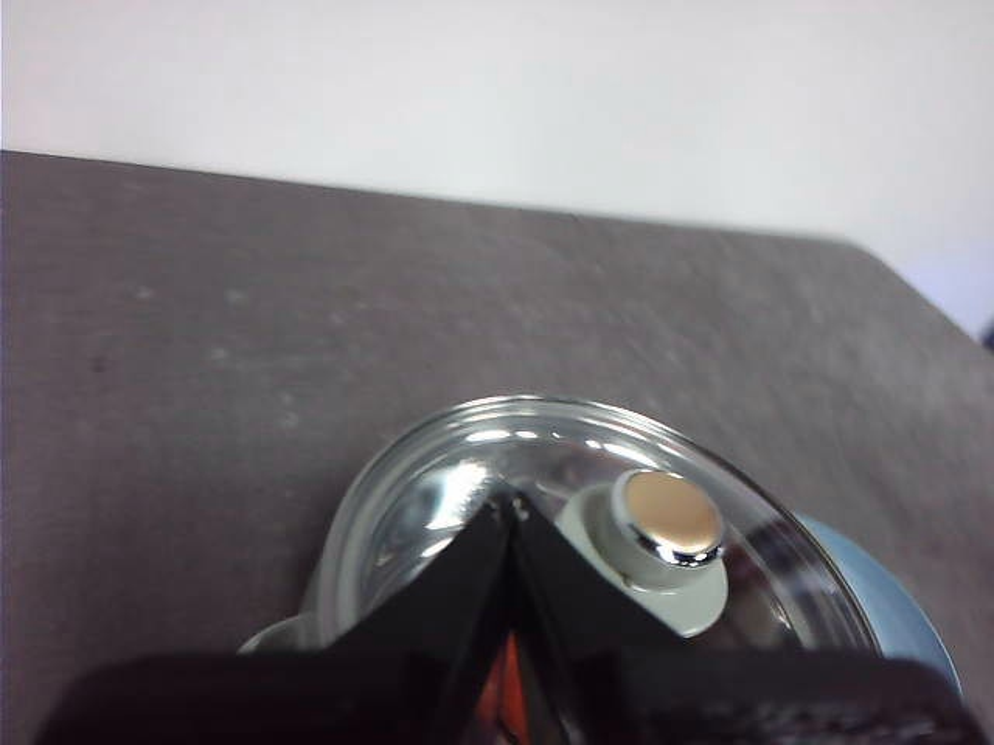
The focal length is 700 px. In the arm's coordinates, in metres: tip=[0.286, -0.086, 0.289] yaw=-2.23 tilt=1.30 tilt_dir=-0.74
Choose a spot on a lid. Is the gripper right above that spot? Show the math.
Lid: pixel (556, 449)
Spot straight below the gripper: below the image
Error right in the image ≈ 0.068 m
Error up in the image ≈ 0.180 m
Image right, in the arm's axes = (cos(yaw), sin(yaw)) = (cos(-2.23), sin(-2.23)) = (-0.612, -0.790)
Image up, in the arm's axes = (-sin(yaw), cos(yaw)) = (0.790, -0.612)
Move = error right * image right + error up * image up = 0.068 * (-0.612, -0.790) + 0.180 * (0.790, -0.612) = (0.101, -0.164) m
Target = tip + move = (0.286, -0.086) + (0.101, -0.164) = (0.387, -0.250) m
Length of the move = sqrt(0.101^2 + (-0.164)^2) = 0.193 m
Lined up (within 0.02 m)? 0.193 >= 0.02, so no
